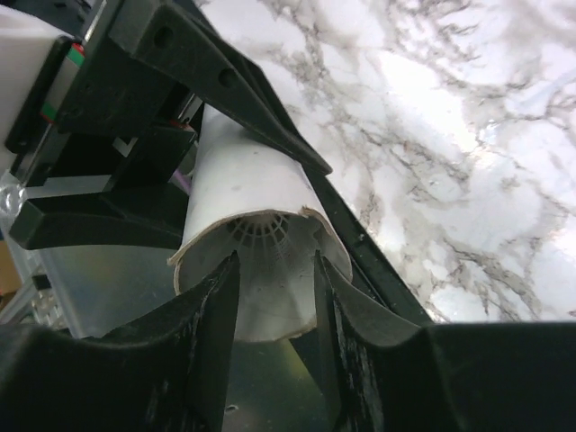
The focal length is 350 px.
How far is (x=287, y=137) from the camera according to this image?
17.4 cm

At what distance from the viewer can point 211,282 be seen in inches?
4.38

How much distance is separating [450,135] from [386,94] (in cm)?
8.4

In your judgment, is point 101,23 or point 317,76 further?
point 317,76

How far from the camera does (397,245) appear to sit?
38.6cm

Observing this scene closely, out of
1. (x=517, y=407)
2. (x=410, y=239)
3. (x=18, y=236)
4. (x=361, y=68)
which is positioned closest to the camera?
(x=517, y=407)

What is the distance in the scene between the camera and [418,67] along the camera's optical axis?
1.244ft

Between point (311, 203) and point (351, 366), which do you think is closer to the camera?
point (351, 366)

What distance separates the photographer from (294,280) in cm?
16.2

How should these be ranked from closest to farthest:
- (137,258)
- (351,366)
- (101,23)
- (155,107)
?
(351,366) → (101,23) → (155,107) → (137,258)

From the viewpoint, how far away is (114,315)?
0.58 m

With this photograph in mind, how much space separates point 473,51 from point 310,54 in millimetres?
185

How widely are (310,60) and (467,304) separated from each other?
0.33 m

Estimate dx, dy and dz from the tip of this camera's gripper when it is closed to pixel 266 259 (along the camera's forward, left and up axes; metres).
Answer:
(0.026, 0.006, -0.001)

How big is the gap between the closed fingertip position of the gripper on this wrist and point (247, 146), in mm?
59

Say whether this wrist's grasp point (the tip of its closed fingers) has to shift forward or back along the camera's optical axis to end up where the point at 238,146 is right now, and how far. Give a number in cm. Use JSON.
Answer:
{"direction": "forward", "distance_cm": 2.0}

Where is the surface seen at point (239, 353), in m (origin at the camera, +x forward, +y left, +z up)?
(0.471, 0.068, -0.181)

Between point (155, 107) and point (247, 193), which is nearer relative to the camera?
point (247, 193)

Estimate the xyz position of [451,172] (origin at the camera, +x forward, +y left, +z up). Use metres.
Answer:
(0.363, -0.166, 0.047)

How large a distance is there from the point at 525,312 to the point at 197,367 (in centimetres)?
35.5

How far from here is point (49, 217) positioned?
5.44 inches

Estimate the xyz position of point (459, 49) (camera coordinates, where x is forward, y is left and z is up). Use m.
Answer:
(0.362, -0.175, 0.174)

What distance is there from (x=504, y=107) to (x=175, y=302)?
0.37 metres

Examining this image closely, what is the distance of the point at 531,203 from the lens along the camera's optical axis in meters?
0.33

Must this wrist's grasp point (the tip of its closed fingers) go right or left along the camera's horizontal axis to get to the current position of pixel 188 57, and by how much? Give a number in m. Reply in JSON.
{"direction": "left", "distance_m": 0.032}

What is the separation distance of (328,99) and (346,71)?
1.48 inches

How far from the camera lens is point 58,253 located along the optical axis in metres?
0.66
